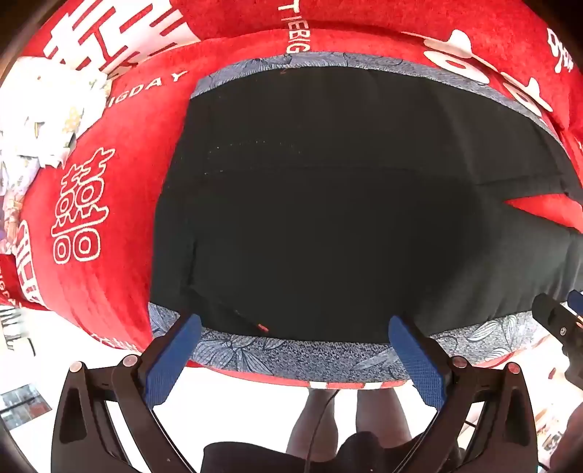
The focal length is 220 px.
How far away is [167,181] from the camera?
0.218 meters

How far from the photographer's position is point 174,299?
0.194 m

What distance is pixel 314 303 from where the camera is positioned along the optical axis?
17.4 cm

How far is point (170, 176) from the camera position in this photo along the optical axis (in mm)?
217

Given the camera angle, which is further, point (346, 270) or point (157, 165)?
point (157, 165)

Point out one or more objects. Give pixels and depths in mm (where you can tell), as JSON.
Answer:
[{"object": "crumpled white floral cloth", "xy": [39, 120]}, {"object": "pants", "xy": [328, 200], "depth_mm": 178}]

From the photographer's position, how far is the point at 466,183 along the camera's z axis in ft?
0.529

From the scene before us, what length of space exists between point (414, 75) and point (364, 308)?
0.898ft

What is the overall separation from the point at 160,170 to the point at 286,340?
249 millimetres

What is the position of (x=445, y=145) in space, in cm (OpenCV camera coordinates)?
(15.4, -10.0, 17.0)

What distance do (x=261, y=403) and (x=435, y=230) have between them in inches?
35.10

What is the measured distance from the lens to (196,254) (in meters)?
0.192

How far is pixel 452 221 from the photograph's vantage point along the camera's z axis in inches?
6.28

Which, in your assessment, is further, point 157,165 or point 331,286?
point 157,165

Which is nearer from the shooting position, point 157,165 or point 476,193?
point 476,193

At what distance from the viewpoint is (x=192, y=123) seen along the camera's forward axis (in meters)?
0.226

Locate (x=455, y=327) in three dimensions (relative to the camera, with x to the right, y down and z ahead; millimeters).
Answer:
(155, 79, 160)

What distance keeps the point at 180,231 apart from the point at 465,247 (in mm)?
269
